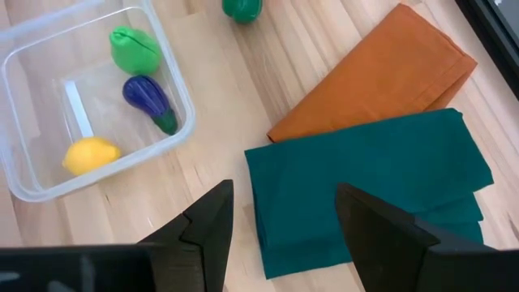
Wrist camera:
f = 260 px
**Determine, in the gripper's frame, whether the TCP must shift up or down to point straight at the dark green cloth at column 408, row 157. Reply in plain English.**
Move the gripper down.

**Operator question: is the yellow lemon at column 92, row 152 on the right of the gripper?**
No

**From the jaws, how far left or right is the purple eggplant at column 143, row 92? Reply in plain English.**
129 mm left, roughly.

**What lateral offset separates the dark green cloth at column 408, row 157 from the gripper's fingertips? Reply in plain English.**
147 mm right.

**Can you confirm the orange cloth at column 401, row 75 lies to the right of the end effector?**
Yes

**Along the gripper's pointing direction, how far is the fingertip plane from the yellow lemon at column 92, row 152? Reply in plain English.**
Something like 140 mm.

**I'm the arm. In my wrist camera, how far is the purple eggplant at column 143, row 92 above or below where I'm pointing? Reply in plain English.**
Shift 14 mm up to line up.

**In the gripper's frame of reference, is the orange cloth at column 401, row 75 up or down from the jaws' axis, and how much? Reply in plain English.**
You'd move 29 mm up.

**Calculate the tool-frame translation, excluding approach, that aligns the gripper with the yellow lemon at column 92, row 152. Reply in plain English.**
Move 170 mm left and 37 mm down.

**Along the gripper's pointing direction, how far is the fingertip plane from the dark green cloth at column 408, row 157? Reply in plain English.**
Still 158 mm.

